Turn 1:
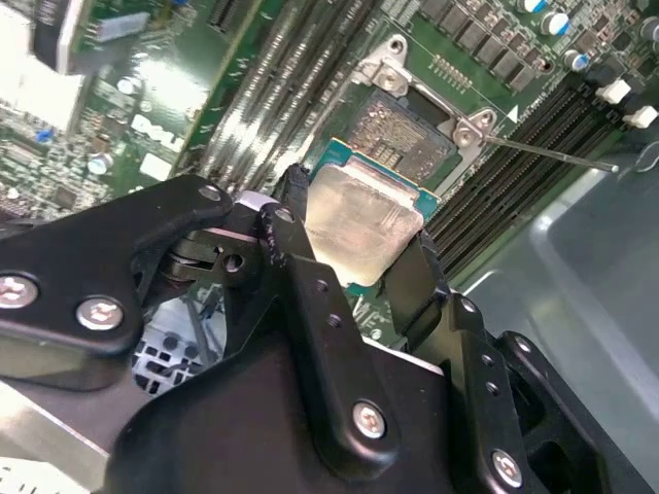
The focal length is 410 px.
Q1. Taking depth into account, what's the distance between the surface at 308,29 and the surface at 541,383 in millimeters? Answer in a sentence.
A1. That's roughly 158 millimetres.

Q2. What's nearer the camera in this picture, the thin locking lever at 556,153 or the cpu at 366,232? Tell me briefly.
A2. The cpu, it seems.

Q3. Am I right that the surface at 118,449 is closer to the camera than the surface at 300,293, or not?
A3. Yes.

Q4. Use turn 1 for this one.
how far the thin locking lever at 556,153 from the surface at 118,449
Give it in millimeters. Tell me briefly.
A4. approx 214 millimetres

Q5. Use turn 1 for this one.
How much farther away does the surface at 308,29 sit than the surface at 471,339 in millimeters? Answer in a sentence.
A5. The surface at 308,29 is farther by 73 millimetres.

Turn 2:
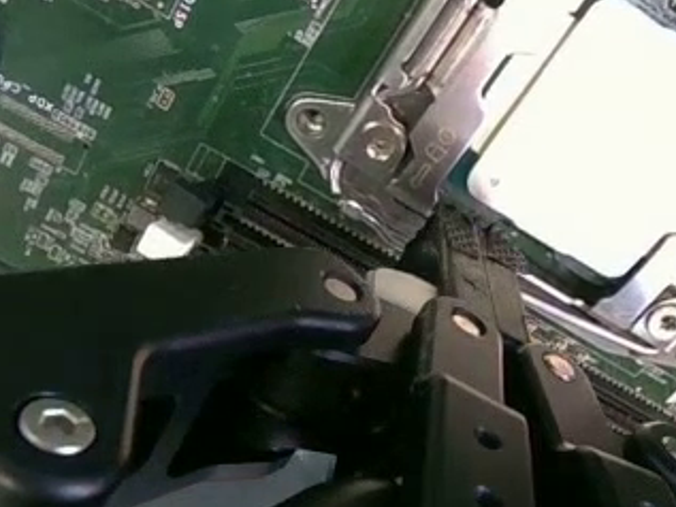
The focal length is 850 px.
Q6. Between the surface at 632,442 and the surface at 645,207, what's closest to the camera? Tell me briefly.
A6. The surface at 632,442, I think.

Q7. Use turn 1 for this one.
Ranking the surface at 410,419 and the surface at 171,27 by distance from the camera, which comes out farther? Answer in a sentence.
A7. The surface at 171,27 is the farther one.

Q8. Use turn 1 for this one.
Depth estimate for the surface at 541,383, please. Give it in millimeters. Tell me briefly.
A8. Close to 99 millimetres.

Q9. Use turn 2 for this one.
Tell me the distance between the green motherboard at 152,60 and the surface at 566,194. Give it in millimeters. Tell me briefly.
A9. Roughly 79 millimetres.

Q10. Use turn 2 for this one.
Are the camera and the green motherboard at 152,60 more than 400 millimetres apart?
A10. No.

